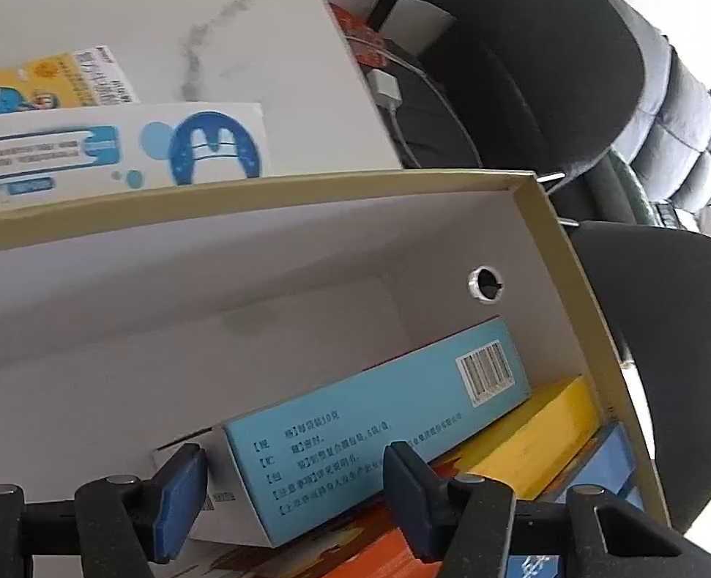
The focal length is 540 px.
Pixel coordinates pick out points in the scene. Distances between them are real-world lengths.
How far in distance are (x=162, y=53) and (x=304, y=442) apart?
249mm

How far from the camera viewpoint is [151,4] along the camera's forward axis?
29.5cm

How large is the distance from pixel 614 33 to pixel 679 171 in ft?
3.818

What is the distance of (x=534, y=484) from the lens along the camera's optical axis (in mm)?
180

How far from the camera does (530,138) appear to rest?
3.126 ft

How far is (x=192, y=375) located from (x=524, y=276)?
151mm

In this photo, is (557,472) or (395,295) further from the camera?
(395,295)

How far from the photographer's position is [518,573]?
5.76 inches

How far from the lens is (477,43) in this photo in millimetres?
1021

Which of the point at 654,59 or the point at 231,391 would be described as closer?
the point at 231,391

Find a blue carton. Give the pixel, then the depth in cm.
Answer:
(365, 429), 15.2 cm

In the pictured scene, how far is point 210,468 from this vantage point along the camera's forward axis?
13.5cm

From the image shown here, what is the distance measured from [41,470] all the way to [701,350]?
832 millimetres

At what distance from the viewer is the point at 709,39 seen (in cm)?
142.6

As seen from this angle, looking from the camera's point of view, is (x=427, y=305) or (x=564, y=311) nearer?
(x=564, y=311)

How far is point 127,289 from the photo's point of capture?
163 millimetres

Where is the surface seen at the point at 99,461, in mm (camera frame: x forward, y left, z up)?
(184, 96, -65)

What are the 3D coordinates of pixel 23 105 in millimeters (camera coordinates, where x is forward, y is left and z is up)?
(197, 141, 83)
